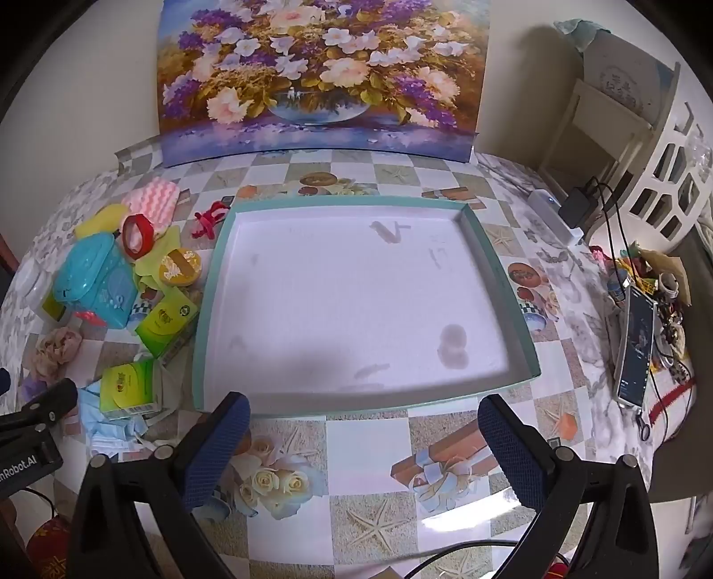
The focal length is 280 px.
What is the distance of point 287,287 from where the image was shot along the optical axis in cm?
25.8

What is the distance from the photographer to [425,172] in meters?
0.392

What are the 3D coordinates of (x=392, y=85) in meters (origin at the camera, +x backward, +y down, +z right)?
(-0.332, -0.377, 0.052)

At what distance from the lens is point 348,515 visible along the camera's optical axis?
0.165 m

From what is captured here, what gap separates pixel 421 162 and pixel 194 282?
391 mm

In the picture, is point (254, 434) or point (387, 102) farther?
point (387, 102)

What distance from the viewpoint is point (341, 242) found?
0.293 meters

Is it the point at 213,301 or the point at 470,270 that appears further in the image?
the point at 470,270

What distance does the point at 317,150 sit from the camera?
1.332 feet

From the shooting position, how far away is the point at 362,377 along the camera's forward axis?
22.1cm

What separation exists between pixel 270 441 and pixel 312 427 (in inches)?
1.42

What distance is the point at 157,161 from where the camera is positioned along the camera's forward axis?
0.391 metres

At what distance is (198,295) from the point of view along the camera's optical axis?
0.248 metres

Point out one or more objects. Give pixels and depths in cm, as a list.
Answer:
- tray [519, 321]: 23.7 cm

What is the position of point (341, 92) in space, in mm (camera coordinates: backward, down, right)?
(-339, -361, -33)

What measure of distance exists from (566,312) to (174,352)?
446 mm

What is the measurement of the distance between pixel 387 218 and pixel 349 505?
0.306 meters

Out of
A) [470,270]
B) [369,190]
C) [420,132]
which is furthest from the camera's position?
[420,132]
